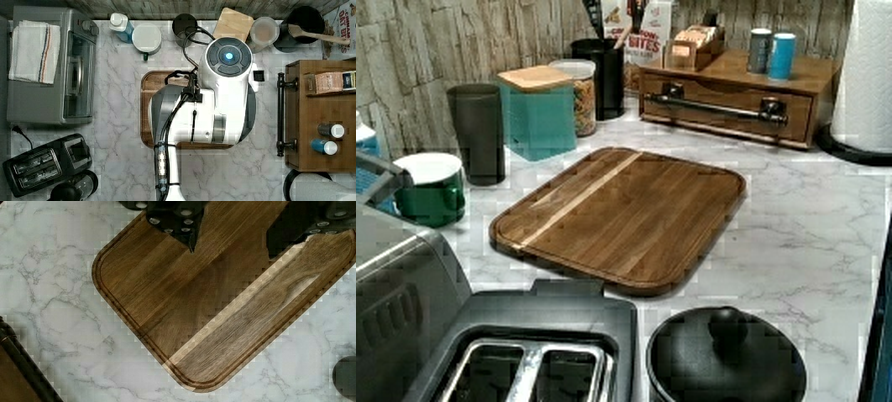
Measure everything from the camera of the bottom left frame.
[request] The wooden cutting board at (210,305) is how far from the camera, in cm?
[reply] 43.8 centimetres
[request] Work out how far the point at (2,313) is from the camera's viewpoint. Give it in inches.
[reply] 19.0 inches
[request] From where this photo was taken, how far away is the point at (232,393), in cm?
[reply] 42.9 centimetres
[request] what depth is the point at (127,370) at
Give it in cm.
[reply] 44.9 centimetres
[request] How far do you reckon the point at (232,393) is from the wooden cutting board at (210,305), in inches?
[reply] 5.9 inches
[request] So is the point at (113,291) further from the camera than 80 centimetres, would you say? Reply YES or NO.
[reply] NO
